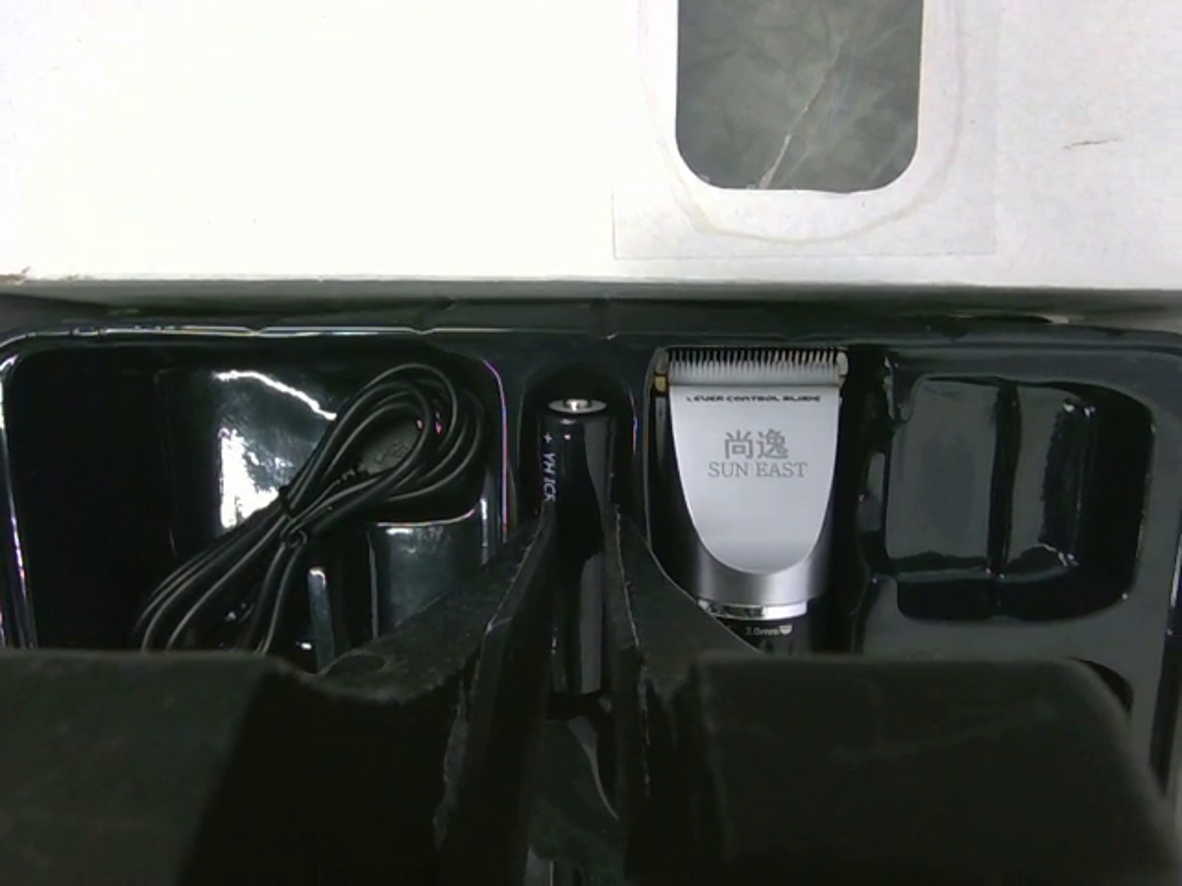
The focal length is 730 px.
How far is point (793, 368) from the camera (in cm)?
16.3
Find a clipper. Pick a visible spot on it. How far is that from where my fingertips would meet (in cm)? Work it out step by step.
Where the fingertips would meet: pixel (578, 529), depth ≈ 14.9 cm
Clipper: pixel (748, 416), depth ≈ 16.1 cm
Forward = object depth - fingertip depth = 16.1 - 14.9 = 1.2 cm
Right of the fingertips ≈ 3.7 cm
Down from the fingertips ≈ -2.4 cm
Total distance = √(forward² + right² + down²) = √(1.2² + 3.7² + (-2.4)²) = 4.6 cm
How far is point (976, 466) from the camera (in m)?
0.16
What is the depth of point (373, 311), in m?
0.14
